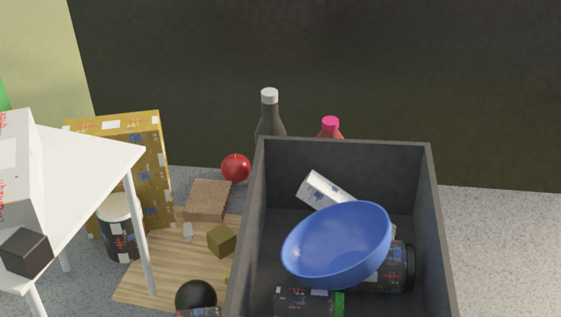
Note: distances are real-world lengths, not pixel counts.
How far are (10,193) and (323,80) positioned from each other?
0.888 meters

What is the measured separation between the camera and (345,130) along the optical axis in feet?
4.917

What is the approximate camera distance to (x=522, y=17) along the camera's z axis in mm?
1259

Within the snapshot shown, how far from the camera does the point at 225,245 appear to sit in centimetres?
104.3

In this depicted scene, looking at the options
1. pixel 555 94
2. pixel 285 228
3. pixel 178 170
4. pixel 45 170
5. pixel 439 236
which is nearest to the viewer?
pixel 45 170

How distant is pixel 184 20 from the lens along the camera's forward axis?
4.488 ft

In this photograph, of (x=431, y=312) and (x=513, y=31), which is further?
(x=513, y=31)

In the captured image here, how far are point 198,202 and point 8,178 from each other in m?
0.488

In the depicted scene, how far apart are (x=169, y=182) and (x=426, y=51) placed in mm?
648

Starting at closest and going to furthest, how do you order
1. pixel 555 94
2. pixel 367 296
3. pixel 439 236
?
pixel 439 236 → pixel 367 296 → pixel 555 94

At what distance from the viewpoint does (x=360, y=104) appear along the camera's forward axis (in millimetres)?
1445

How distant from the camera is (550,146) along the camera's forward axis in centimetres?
144.9

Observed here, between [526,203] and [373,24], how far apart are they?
0.495 metres

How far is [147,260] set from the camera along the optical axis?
3.087 feet

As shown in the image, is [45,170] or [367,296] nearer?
[45,170]

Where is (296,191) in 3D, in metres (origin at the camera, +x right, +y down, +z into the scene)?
(0.031, 0.063, 1.122)

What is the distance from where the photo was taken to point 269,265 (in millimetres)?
1040

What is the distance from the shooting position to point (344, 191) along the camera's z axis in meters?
1.060

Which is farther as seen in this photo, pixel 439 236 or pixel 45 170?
pixel 439 236

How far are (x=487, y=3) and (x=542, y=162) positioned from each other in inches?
18.15

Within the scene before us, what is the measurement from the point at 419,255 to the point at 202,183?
43.8 centimetres

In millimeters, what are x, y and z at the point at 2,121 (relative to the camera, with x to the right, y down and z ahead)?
(-359, -47, 769)

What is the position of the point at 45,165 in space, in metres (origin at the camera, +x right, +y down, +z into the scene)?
(-0.315, 0.009, 0.799)
